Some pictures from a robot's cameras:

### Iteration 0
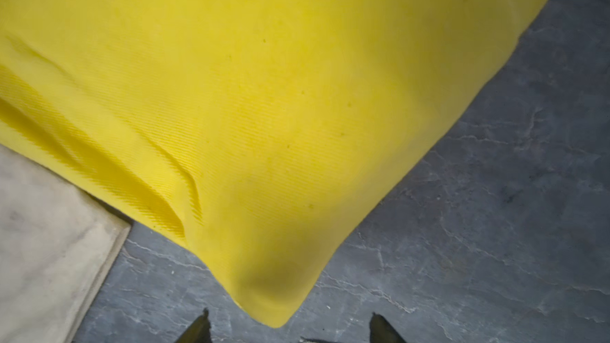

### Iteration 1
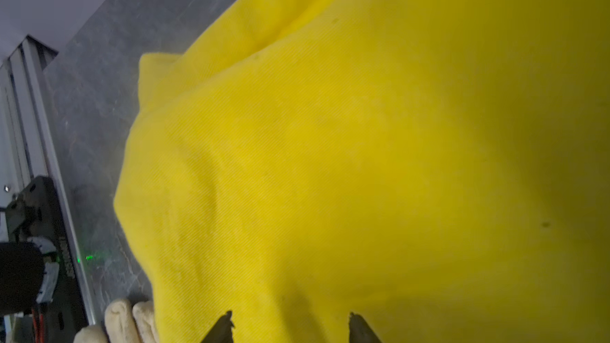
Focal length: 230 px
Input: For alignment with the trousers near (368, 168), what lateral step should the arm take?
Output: Right 4.1 cm
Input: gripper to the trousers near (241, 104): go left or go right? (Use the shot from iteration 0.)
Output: Left
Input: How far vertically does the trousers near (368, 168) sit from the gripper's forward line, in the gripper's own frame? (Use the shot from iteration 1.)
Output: Up 4.8 cm
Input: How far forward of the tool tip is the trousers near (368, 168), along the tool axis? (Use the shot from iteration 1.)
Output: Roughly 5.2 cm
